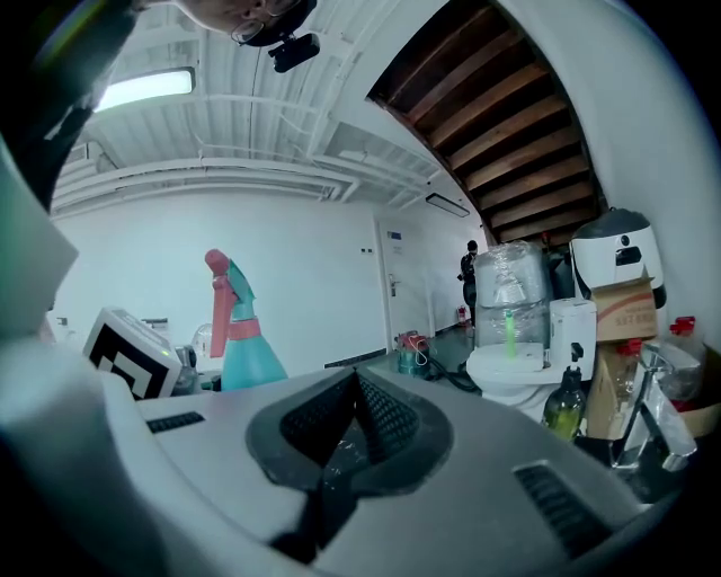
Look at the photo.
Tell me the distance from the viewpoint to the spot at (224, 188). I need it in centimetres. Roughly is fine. 157 cm
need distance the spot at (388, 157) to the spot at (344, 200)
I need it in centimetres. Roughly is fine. 83 cm
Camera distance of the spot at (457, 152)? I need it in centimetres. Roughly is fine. 121 cm
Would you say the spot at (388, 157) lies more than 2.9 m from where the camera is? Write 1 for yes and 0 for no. 0
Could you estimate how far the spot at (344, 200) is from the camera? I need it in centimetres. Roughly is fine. 224 cm
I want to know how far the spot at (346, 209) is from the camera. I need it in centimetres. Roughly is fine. 231 cm
